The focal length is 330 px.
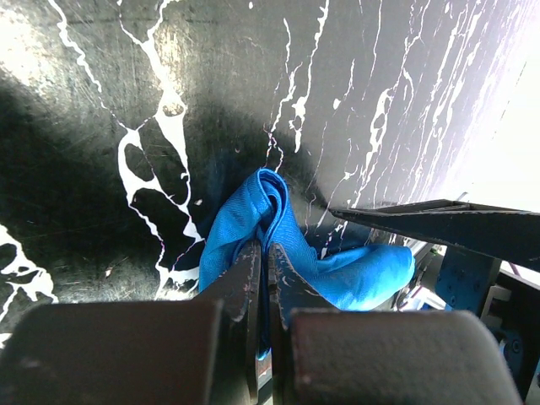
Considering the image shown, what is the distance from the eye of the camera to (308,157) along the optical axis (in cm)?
17.1

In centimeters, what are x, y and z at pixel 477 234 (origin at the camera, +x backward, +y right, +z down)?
(-14.2, 9.0, 1.3)

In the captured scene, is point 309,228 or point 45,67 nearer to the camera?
point 45,67

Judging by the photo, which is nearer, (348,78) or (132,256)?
(132,256)

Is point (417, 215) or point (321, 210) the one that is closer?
point (417, 215)

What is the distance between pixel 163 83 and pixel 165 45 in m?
0.010

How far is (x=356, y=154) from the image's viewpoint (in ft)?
0.701

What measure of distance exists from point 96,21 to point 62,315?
7.4 centimetres

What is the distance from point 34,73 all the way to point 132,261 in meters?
0.064

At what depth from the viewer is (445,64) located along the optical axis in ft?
0.891

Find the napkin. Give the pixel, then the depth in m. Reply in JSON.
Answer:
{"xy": [254, 212], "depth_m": 0.132}

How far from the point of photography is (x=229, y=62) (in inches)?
4.36

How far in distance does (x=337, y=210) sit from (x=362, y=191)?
0.054 m

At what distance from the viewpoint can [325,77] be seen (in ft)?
0.507

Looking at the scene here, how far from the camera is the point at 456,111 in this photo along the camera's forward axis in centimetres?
36.1

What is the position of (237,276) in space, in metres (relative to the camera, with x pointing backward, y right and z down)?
(-0.098, -0.010, 0.021)

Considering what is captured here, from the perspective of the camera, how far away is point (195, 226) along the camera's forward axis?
13.0cm

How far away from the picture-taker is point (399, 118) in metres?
0.243
